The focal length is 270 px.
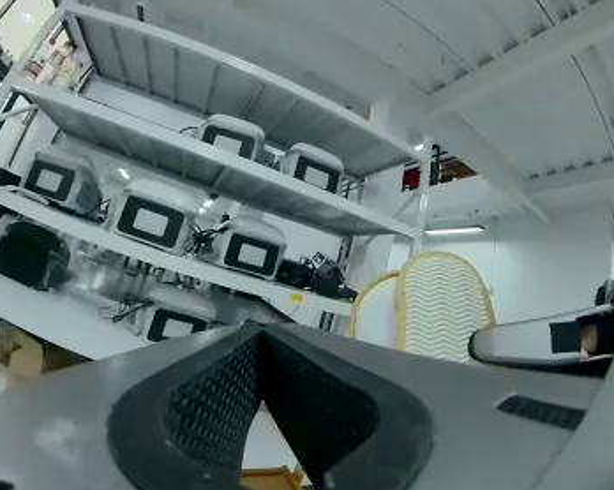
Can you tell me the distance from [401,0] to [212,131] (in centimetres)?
156.6

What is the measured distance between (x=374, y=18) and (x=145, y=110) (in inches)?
67.33

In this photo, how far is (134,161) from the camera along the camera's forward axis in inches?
48.60

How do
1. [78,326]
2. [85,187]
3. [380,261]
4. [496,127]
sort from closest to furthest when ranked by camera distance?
[78,326]
[85,187]
[380,261]
[496,127]

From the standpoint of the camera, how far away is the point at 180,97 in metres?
1.27

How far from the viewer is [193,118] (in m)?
1.38

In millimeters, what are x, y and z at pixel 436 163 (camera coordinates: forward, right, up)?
(4728, 2469, 1450)

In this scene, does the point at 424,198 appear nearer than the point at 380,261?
Yes

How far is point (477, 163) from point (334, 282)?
2305 mm

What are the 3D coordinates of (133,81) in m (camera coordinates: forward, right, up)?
(1.147, -0.992, 0.929)

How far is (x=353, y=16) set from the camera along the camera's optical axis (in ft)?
4.94

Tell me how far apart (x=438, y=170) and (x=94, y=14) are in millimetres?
5263

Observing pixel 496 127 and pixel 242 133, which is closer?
pixel 242 133

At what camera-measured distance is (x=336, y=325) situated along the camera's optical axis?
1771 mm

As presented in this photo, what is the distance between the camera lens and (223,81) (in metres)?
1.08

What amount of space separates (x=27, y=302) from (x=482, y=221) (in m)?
5.95

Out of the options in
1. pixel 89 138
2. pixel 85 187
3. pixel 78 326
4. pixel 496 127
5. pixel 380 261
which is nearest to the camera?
pixel 78 326

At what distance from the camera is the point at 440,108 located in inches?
80.09

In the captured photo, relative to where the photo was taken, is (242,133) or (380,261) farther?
(380,261)

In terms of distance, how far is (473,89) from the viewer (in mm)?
1735

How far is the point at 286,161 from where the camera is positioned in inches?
45.88

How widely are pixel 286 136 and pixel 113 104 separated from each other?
1080 mm

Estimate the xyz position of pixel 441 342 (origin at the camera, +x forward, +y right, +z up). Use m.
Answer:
(0.200, 0.104, -0.077)
